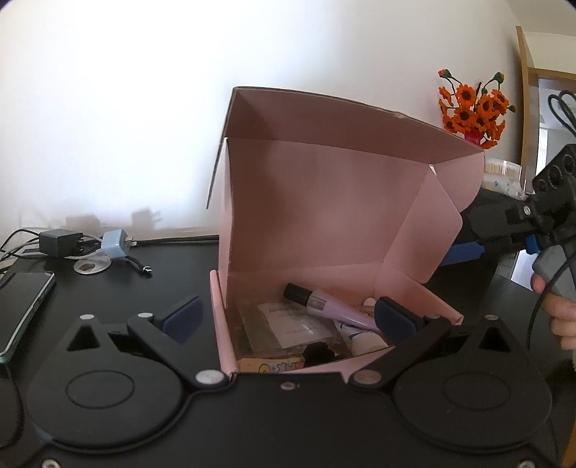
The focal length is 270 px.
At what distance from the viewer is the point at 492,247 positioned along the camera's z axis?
7.06 inches

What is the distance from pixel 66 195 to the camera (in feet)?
1.101

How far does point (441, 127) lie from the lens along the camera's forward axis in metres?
0.700

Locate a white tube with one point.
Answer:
(360, 338)

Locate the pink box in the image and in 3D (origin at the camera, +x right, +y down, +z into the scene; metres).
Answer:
[324,202], at (0.026, -0.023, 0.192)

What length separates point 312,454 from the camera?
36mm

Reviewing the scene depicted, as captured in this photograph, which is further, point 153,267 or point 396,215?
point 153,267

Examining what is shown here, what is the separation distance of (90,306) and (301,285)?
22.2 cm

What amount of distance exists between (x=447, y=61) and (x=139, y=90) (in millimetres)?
896

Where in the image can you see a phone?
(25, 310)

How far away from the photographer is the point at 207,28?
1.173 feet

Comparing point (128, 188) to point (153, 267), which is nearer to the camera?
point (153, 267)

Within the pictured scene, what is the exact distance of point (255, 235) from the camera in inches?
7.67

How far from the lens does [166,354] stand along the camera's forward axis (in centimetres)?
6.6

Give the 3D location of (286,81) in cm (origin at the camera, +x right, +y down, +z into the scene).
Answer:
(-0.5, -29.5, 46.0)

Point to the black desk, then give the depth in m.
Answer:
[151,288], 0.276 m

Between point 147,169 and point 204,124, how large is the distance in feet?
0.408

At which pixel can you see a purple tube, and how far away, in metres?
(331,310), 0.208 metres

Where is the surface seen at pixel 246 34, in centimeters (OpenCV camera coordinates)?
(-7.9, -37.1, 39.2)

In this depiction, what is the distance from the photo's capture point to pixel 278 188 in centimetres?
17.6

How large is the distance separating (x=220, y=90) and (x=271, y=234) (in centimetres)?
34.8

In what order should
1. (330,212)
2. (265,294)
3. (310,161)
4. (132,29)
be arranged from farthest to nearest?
1. (132,29)
2. (265,294)
3. (330,212)
4. (310,161)
